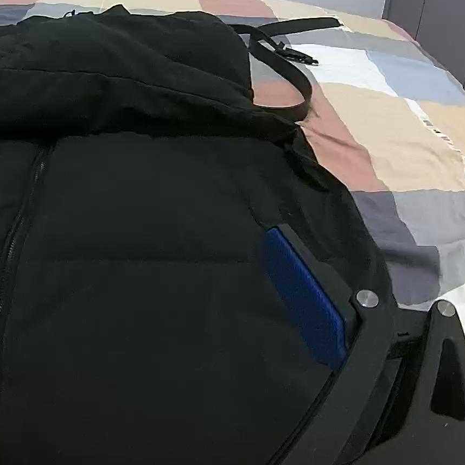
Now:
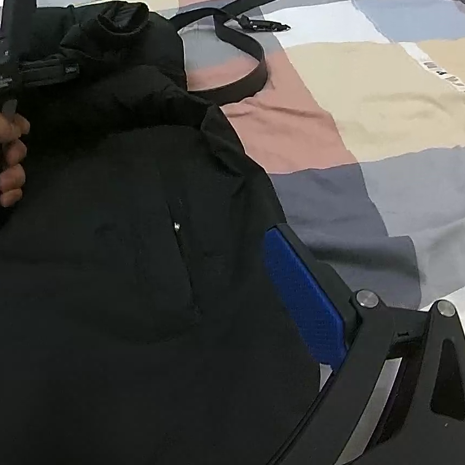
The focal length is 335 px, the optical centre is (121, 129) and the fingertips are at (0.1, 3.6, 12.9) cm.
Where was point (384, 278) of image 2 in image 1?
[419, 274]
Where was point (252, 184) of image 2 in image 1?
[339, 199]
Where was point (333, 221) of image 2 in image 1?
[382, 231]
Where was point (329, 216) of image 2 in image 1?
[379, 228]
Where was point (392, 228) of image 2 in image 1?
[419, 241]
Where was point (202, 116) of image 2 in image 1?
[290, 136]
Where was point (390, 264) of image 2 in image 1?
[423, 265]
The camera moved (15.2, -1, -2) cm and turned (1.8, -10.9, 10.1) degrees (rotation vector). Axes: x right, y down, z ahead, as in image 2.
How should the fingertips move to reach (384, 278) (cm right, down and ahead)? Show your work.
Match in image 1: (419, 274)
Lens distortion: too large to triangulate
Depth ≈ 14.6 cm
Right of the camera ≈ 16.6 cm
Down from the camera ≈ 9.4 cm
From the fingertips = (right, down, depth) - fingertips = (16.6, 9.4, 14.6) - (0.1, 3.6, 12.9) = (16.5, 5.8, 1.7) cm
Is that point where the fingertips would close? no
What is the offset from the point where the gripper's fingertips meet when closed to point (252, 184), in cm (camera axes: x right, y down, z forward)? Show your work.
Match in image 1: (339, 199)
Lens distortion: too large to triangulate
Depth ≈ 22.0 cm
Right of the camera ≈ 9.2 cm
Down from the camera ≈ 3.9 cm
From the fingertips = (right, down, depth) - fingertips = (9.2, 3.9, 22.0) - (0.1, 3.6, 12.9) = (9.1, 0.3, 9.1) cm
Is that point where the fingertips would close? no
